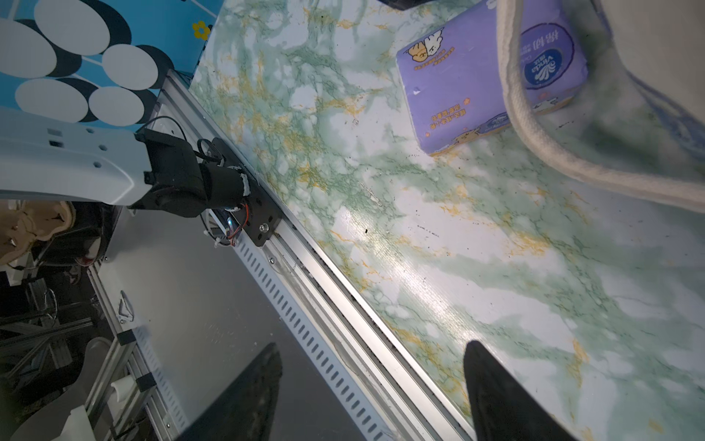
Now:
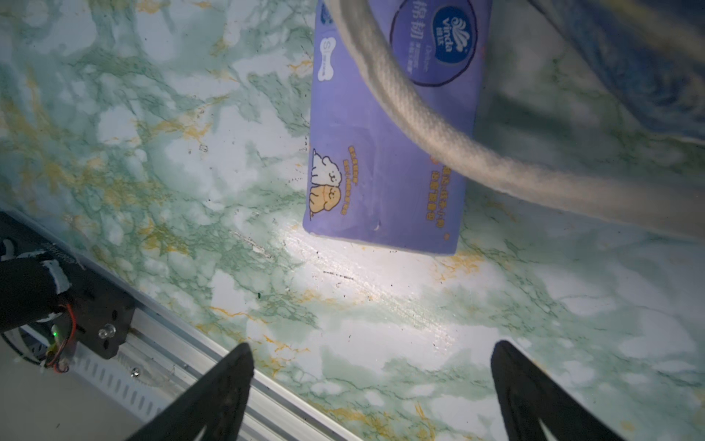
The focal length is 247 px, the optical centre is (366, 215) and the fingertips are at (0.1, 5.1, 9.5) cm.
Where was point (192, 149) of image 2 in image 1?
[348, 121]
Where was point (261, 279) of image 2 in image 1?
[370, 220]
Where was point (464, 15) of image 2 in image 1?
[559, 55]
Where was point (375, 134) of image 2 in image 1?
[478, 127]
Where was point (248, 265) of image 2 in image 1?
[364, 208]
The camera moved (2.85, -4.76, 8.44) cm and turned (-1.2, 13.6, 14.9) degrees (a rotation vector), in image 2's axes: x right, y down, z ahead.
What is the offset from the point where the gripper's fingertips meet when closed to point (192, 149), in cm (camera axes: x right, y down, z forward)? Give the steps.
Same point in image 1: (348, 121)
Lens distortion: small
Corrected for the turn = (348, 121) rotated by (1.2, -13.6, -14.9) degrees = (261, 126)
Parallax in x = 261 - 192 = 69 px
Pixels from centre = 261 - 366 = -105 px
Depth = (focal length × move right - pixels from centre × move ahead) / parallax = (247 × 2.85 - (-105) × 8.44) / 69 = (703.95 - (-886.2)) / 69 = 1590.15 / 69 = 23.0 cm
Right of the camera ≈ -16.3 cm
Down from the camera ≈ -5.8 cm
From the fingertips = (right, down, depth) - fingertips = (-16.3, -5.8, 23.0) - (0.1, 5.1, 9.5) = (-16.4, -10.9, 13.5) cm
Between the fingers? no
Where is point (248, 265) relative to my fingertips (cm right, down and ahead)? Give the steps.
Same point in image 1: (364, 208)
Lens distortion: small
Corrected for the turn = (364, 208) rotated by (1.2, -13.6, -14.9) degrees = (302, 211)
Parallax in x = 302 - 248 = 54 px
Pixels from centre = 302 - 366 = -64 px
Depth = (focal length × move right - pixels from centre × move ahead) / parallax = (247 × 2.85 - (-64) × 8.44) / 54 = (703.95 - (-540.16)) / 54 = 1244.11 / 54 = 23.0 cm
Right of the camera ≈ -11.0 cm
Down from the camera ≈ 4.4 cm
From the fingertips = (right, down, depth) - fingertips = (-11.0, 4.4, 23.0) - (0.1, 5.1, 9.5) = (-11.1, -0.7, 13.5) cm
Between the fingers? no
